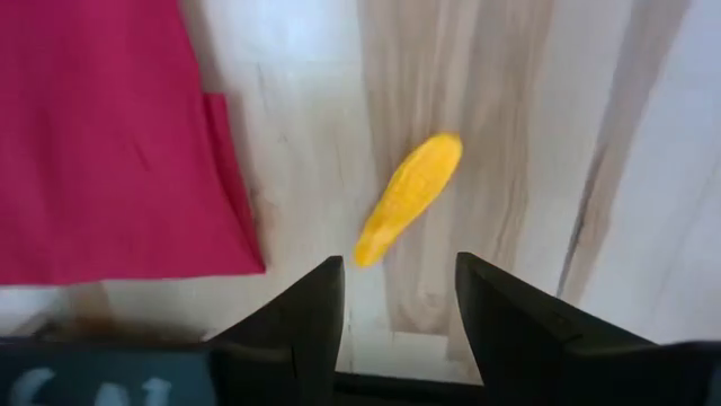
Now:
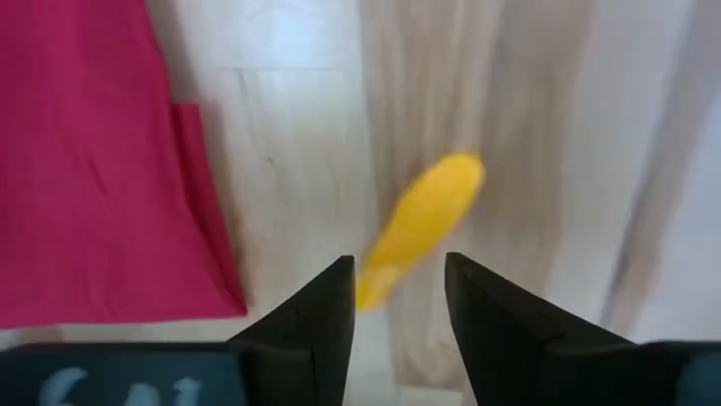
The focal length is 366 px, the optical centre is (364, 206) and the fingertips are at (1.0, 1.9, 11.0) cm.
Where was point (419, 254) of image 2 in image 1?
[411, 218]
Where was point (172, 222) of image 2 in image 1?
[204, 195]
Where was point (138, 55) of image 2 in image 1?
[175, 55]
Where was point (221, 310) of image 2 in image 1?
[243, 268]
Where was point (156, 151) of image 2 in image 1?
[190, 135]
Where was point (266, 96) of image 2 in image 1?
[280, 85]
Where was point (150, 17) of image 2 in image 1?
[184, 21]
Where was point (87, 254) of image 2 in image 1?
[131, 222]
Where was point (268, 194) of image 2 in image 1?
[283, 169]
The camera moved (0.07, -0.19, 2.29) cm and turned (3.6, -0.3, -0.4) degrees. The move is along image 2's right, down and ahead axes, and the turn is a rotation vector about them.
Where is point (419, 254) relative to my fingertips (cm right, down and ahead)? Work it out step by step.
Match in image 1: (411, 218)
Lens distortion: small
Corrected for the turn = (411, 218) rotated by (-3.6, 0.3, 0.4) degrees = (413, 241)
Disparity in y = 241 - 254 = -13 px
Pixels from centre = 241 - 206 = 35 px
Depth = (focal length × move down - pixels from centre × move ahead) / disparity = (366 × (-0.19) - 35 × 2.29) / (-13) = (-69.54 - 80.15) / (-13) = -149.69 / (-13) = 11.5 cm
Right of the camera = (x - centre x) × depth / focal length = (419 - 364) × 11.5 / 366 = 1.7 cm
Down from the camera = (y - centre y) × depth / focal length = (254 - 206) × 11.5 / 366 = 1.5 cm
From the fingertips = (right, down, depth) - fingertips = (1.7, 1.5, 11.5) - (1.0, 1.9, 11.0) = (0.7, -0.4, 0.5) cm
Between the fingers? maybe
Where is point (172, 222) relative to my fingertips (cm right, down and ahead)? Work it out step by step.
Match in image 1: (204, 195)
Lens distortion: small
Corrected for the turn = (204, 195) rotated by (-3.6, 0.3, 0.4) degrees = (206, 217)
Disparity in x = 206 - 172 = 34 px
Pixels from centre = 206 - 364 = -158 px
Depth = (focal length × move right - pixels from centre × move ahead) / disparity = (366 × 0.07 - (-158) × 2.29) / 34 = (25.62 - (-361.82)) / 34 = 387.44 / 34 = 11.4 cm
Right of the camera = (x - centre x) × depth / focal length = (172 - 364) × 11.4 / 366 = -6.0 cm
Down from the camera = (y - centre y) × depth / focal length = (222 - 206) × 11.4 / 366 = 0.5 cm
From the fingertips = (right, down, depth) - fingertips = (-6.0, 0.5, 11.4) - (1.0, 1.9, 11.0) = (-7.0, -1.4, 0.4) cm
Between the fingers? no
